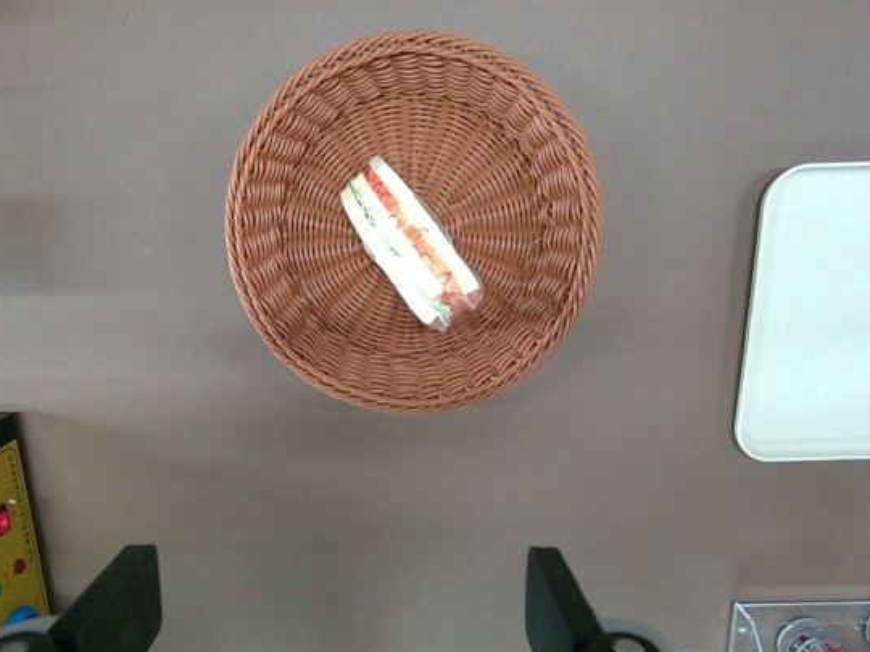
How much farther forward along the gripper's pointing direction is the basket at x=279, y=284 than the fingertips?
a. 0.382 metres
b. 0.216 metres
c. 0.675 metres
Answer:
a
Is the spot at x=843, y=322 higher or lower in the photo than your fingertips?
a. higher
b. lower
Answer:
a
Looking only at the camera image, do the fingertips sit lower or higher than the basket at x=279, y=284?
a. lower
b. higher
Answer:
a
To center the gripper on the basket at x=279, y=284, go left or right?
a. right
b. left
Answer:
b
